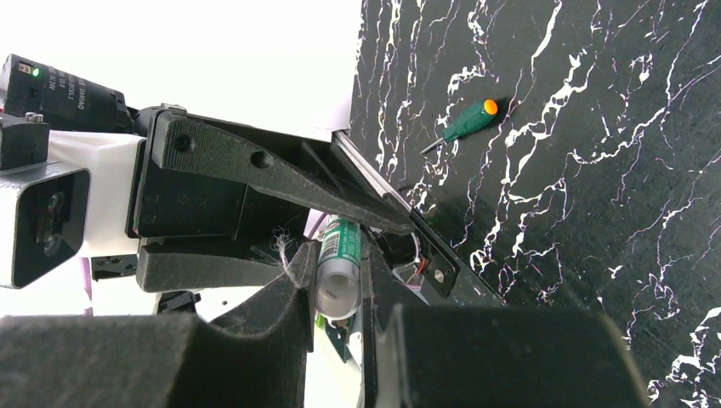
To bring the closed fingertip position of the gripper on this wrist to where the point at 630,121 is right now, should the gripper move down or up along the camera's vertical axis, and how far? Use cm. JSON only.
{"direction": "up", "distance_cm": 8.6}

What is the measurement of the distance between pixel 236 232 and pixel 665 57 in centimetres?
31.5

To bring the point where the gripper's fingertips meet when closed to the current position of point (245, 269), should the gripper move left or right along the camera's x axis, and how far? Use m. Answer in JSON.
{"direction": "left", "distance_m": 0.050}

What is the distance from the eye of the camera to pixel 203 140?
0.514 feet

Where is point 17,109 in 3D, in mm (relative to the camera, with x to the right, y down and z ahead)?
(-158, -45, 168)

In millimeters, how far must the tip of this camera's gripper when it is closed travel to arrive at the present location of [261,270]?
59

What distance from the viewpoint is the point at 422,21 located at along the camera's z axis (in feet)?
1.550

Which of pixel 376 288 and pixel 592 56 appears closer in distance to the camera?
pixel 376 288

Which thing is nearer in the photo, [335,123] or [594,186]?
[594,186]

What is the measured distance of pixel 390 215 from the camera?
0.593 ft

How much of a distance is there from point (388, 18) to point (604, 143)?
35.8 centimetres

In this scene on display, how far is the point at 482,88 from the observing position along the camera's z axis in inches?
16.20

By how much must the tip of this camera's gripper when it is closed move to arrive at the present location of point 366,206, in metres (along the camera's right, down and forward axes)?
(0.011, -0.018, 0.027)

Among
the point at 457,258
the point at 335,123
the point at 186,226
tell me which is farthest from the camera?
the point at 335,123

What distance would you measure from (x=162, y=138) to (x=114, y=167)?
2.8 centimetres

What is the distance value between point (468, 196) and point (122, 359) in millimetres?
466

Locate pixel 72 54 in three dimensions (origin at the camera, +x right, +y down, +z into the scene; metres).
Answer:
(-0.388, -0.206, 0.490)

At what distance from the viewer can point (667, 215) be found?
11.03 inches

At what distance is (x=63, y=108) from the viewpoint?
187 millimetres

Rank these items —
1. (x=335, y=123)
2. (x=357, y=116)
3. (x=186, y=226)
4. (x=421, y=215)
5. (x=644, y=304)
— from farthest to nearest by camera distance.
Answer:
(x=335, y=123), (x=357, y=116), (x=421, y=215), (x=644, y=304), (x=186, y=226)

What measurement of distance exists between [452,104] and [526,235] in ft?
0.597

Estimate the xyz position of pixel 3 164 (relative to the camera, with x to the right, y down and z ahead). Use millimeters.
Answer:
(-124, -15, 127)

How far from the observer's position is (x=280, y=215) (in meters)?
0.212

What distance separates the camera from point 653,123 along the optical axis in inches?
10.82

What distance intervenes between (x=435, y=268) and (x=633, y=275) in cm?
28.0

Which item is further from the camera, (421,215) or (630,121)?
(421,215)

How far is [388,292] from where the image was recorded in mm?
91
